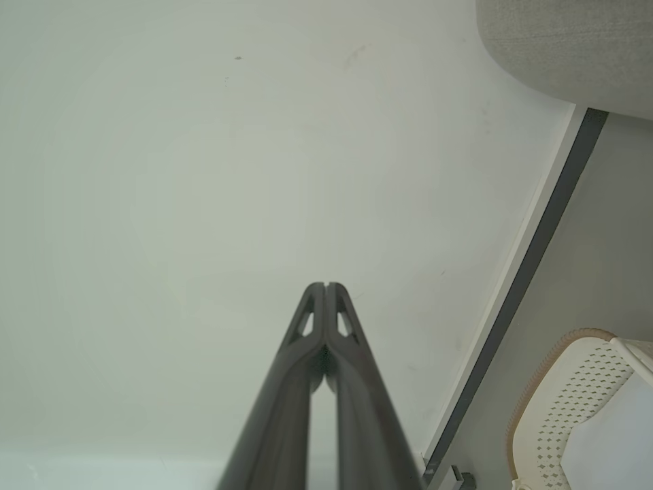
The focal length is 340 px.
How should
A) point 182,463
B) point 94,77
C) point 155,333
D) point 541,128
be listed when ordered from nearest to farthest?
point 94,77, point 541,128, point 155,333, point 182,463

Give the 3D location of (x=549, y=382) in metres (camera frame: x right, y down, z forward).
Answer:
(0.322, 0.198, 0.454)

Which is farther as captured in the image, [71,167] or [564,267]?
[564,267]

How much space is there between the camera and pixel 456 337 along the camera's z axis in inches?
29.73

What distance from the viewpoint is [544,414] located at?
1.569 feet

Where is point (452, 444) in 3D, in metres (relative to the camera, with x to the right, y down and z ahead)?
(0.374, 0.591, 0.930)

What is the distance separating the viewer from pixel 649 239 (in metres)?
0.453

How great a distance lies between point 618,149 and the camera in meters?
0.516

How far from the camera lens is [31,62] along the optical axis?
46.5cm

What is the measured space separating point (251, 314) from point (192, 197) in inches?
10.34

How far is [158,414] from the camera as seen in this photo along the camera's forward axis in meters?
0.822

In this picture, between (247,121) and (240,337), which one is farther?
(240,337)

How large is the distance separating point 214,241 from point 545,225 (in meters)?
0.624

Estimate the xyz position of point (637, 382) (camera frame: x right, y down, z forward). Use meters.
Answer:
(0.416, 0.183, 0.408)

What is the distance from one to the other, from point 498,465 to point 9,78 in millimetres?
1169

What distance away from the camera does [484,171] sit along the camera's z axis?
0.578 meters

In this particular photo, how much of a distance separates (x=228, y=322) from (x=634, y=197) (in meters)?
0.746

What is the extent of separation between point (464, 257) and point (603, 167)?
26.6cm

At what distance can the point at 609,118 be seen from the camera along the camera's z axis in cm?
53.5

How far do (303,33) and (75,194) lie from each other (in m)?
0.446

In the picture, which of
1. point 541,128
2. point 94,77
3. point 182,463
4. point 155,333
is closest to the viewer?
point 94,77

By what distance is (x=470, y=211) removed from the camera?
24.09 inches
